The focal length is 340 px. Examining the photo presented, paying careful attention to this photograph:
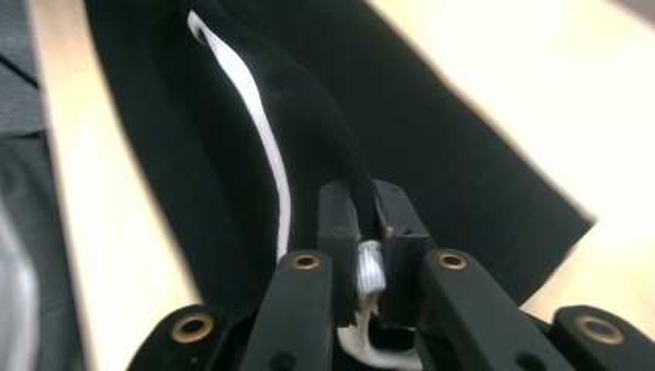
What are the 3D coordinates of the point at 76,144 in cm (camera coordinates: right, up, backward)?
(-14.6, 2.4, -19.4)

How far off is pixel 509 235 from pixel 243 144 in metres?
0.168

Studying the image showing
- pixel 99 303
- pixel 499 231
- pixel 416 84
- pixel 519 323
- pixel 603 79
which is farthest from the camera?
pixel 603 79

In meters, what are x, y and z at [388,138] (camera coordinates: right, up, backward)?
(0.040, 0.030, -0.218)

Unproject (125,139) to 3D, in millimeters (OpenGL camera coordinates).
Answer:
(-120, 27, -200)

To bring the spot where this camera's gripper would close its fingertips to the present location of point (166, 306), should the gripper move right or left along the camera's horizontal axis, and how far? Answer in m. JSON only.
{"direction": "left", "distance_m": 0.079}

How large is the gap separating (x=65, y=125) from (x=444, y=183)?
0.230m

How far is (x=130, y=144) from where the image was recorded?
0.652 ft

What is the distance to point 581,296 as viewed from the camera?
0.186 metres

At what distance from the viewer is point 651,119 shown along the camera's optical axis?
0.284m

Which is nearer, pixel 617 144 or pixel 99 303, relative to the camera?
pixel 99 303

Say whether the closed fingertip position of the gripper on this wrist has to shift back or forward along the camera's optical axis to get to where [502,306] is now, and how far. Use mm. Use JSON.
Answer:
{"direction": "back", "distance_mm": 55}

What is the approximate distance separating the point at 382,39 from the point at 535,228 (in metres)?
0.188

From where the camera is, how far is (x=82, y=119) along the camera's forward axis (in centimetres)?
20.3

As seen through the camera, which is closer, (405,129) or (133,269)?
(133,269)

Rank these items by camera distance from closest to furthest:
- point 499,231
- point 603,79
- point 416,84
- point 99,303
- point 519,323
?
1. point 519,323
2. point 99,303
3. point 499,231
4. point 416,84
5. point 603,79

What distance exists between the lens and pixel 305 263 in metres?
0.071

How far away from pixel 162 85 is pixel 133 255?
12.0 centimetres

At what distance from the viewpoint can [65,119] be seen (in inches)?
7.94

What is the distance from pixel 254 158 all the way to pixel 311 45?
12.4 cm

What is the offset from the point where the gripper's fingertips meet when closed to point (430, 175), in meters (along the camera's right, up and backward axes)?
(0.054, 0.012, -0.093)

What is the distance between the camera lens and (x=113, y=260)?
0.162 metres

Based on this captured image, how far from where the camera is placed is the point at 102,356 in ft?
0.428

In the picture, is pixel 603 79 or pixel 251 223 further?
pixel 603 79

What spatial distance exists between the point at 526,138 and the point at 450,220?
10.9cm

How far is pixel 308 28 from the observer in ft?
0.926

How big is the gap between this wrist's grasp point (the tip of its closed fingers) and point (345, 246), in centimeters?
3.7
